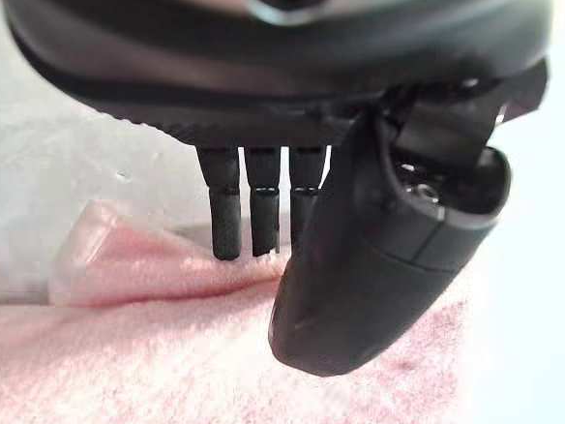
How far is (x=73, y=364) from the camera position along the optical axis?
0.146 metres

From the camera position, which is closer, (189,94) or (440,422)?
(189,94)

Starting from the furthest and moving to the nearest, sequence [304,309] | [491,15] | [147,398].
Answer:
[147,398], [304,309], [491,15]

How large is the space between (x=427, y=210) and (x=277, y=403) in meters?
0.159

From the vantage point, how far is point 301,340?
7.2cm

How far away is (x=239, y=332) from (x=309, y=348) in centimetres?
9.8

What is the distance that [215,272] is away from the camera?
0.164 meters

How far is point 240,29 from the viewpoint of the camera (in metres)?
0.042

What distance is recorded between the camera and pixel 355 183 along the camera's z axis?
5.3 cm

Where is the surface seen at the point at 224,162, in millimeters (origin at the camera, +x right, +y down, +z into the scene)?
(-26, -22, 134)

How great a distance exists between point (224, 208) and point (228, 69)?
10.7 centimetres

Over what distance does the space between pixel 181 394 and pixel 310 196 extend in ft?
0.408

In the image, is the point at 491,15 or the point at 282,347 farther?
the point at 282,347

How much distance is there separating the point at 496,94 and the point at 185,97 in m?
0.054

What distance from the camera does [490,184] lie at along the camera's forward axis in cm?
5.1

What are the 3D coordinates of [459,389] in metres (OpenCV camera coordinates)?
(0.108, 0.109, 0.170)

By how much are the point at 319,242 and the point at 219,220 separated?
10.1 cm

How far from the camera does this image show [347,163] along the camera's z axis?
55 mm

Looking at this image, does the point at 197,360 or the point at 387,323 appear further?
the point at 197,360

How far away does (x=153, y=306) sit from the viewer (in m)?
0.161

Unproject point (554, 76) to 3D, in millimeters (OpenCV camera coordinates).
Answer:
(224, -111, 237)

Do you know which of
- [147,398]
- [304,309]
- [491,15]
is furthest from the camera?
[147,398]

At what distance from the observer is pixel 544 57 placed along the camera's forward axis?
0.050 metres
